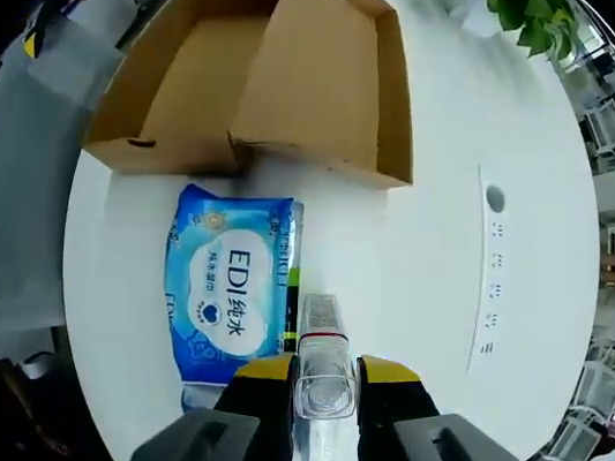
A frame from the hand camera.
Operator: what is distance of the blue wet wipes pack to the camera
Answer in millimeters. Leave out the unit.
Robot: 190
